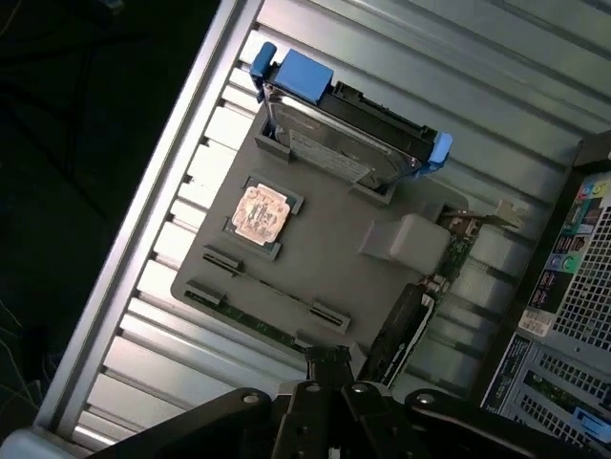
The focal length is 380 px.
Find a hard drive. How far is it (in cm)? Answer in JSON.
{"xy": [331, 128], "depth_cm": 21.0}
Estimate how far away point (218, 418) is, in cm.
9.0
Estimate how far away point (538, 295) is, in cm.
33.2
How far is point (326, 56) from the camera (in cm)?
35.4
